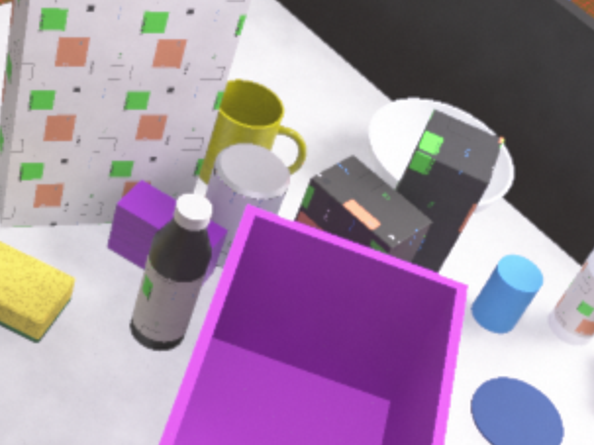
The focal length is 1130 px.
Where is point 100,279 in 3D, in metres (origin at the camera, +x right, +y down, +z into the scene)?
(-0.188, 0.054, 1.074)

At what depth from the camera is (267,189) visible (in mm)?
1063

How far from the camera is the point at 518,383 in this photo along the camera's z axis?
3.700 ft

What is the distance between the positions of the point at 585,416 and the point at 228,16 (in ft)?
1.736

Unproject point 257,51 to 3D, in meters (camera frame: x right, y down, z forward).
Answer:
(-0.048, -0.207, 1.396)

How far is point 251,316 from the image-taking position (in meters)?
1.028

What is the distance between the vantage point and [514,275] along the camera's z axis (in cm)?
114.0

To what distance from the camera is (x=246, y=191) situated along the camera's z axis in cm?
105.4

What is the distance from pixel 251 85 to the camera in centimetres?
119.6

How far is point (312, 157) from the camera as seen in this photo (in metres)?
1.287

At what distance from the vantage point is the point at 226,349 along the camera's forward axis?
3.454 ft

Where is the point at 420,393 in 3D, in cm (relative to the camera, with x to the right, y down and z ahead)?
(10.4, 14.3, 94.1)

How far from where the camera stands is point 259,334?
1042 millimetres
